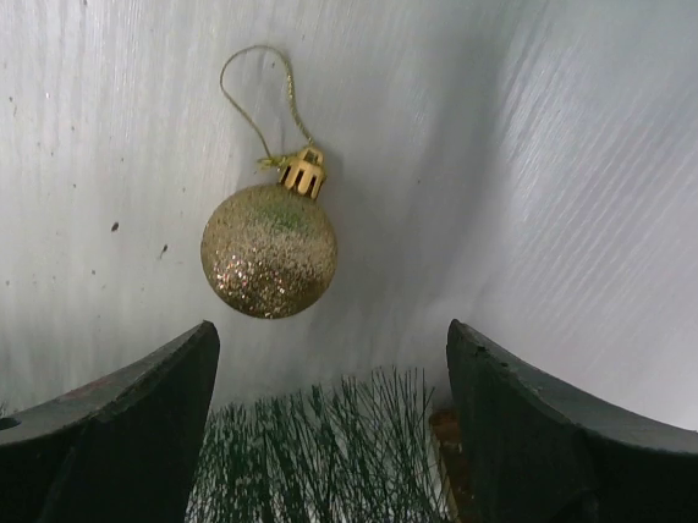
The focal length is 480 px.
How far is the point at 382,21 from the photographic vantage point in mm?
121

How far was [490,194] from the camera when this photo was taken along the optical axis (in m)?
0.143

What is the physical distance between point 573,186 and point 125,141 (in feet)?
0.435

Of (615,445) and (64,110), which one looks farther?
(64,110)

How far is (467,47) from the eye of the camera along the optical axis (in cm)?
12.3

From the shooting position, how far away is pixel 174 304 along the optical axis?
6.73 inches

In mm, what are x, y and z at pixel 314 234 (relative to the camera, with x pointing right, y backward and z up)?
(-9, -124, 7)

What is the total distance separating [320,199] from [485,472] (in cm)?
8.7

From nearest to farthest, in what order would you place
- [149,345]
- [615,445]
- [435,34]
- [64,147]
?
[615,445] < [435,34] < [64,147] < [149,345]

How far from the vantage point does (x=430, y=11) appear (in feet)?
0.391

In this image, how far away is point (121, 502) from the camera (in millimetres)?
82

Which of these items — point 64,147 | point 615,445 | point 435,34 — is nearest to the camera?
point 615,445

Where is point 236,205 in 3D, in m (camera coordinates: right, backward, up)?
(-0.029, -0.123, 0.014)

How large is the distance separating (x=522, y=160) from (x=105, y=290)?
0.145 meters

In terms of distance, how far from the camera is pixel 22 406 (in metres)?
0.204

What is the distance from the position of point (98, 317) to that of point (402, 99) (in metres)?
0.133

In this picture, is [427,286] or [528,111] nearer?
[528,111]

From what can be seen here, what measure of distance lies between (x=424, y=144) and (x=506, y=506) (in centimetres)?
9.3

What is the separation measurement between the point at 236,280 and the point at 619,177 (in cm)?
11.2

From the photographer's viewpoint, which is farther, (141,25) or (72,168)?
(72,168)

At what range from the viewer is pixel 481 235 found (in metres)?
0.150

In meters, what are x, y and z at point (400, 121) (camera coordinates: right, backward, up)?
(0.014, -0.133, 0.039)

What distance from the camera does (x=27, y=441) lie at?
0.196ft
